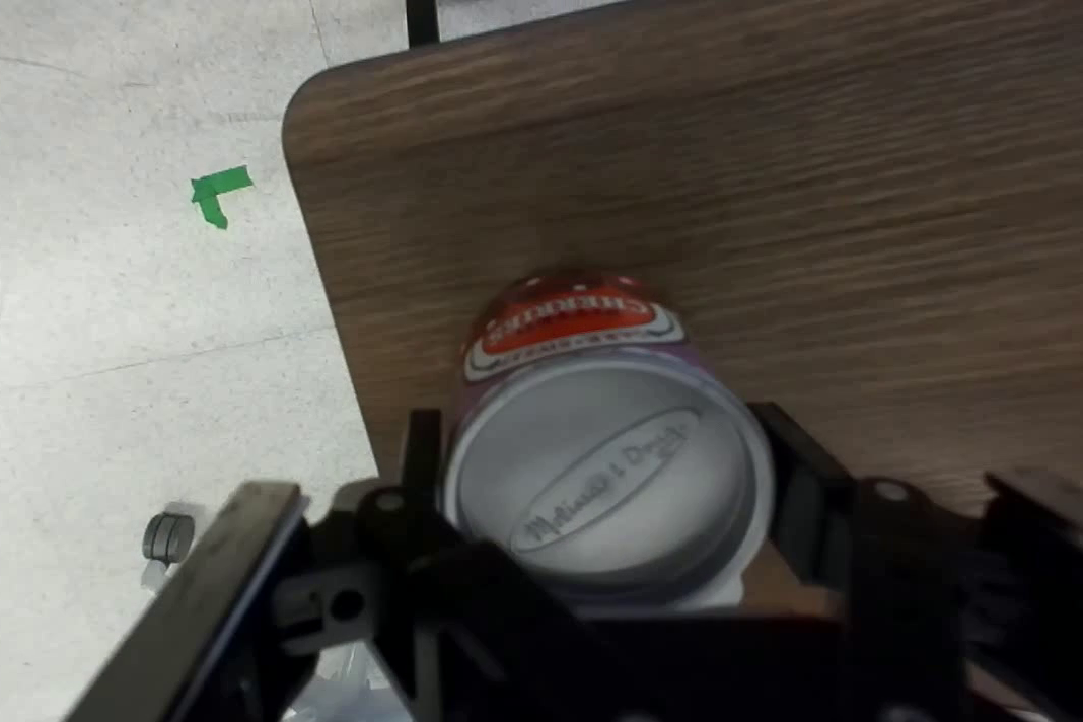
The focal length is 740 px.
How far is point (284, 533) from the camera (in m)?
0.110
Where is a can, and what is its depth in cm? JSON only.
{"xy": [608, 470], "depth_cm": 14.4}
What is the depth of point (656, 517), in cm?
14.6
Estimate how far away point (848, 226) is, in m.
0.167
